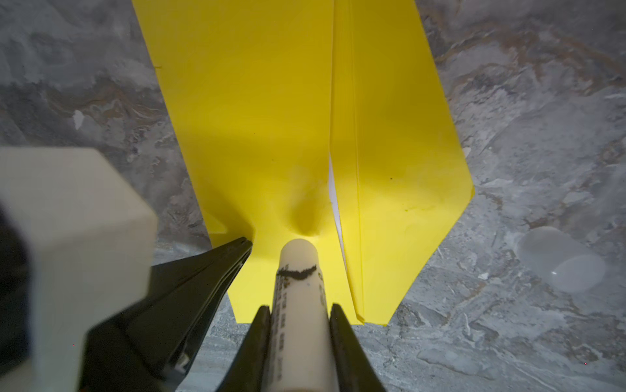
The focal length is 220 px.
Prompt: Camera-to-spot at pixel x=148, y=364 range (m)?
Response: 0.083 metres

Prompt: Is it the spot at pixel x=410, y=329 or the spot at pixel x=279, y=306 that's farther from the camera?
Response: the spot at pixel x=410, y=329

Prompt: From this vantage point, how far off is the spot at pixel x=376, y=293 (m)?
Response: 0.164 metres

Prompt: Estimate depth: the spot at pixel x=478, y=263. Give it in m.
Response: 0.146 metres

